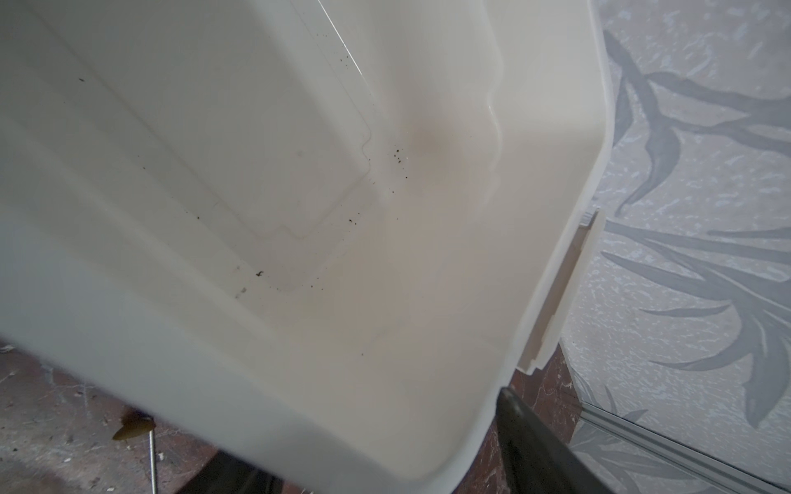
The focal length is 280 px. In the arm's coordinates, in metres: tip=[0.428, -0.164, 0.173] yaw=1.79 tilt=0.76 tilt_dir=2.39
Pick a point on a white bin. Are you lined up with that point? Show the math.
White bin: at (298, 186)
Going straight down, the gripper lands at: (265, 305)
Gap right in the picture ≈ 0.027 m
Gap up in the picture ≈ 0.088 m
Picture right, in the arm's axes = (cos(yaw), sin(yaw)) = (cos(1.79), sin(1.79)) = (-0.217, 0.976)
Picture up, in the arm's axes = (-sin(yaw), cos(yaw)) = (-0.976, -0.217)
Move = gap right * picture right + gap up * picture up = 0.027 * (-0.217, 0.976) + 0.088 * (-0.976, -0.217) = (-0.092, 0.007) m
Goal = tip + move = (0.428, -0.164) + (-0.092, 0.007) = (0.336, -0.157) m
Distance to move = sqrt((-0.092)^2 + 0.007^2) = 0.092 m
Lined up (within 0.02 m)? 0.092 >= 0.02, so no
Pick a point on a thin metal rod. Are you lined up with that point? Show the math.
Thin metal rod: at (152, 448)
Going straight down, the gripper lands at: (265, 305)
Gap right in the picture ≈ -0.071 m
Gap up in the picture ≈ -0.078 m
Picture right, in the arm's axes = (cos(yaw), sin(yaw)) = (cos(1.79), sin(1.79)) = (-0.217, 0.976)
Picture up, in the arm's axes = (-sin(yaw), cos(yaw)) = (-0.976, -0.217)
Move = gap right * picture right + gap up * picture up = -0.071 * (-0.217, 0.976) + (-0.078) * (-0.976, -0.217) = (0.092, -0.052) m
Goal = tip + move = (0.428, -0.164) + (0.092, -0.052) = (0.520, -0.216) m
Distance to move = sqrt(0.092^2 + (-0.052)^2) = 0.106 m
Lined up (within 0.02 m)? 0.106 >= 0.02, so no
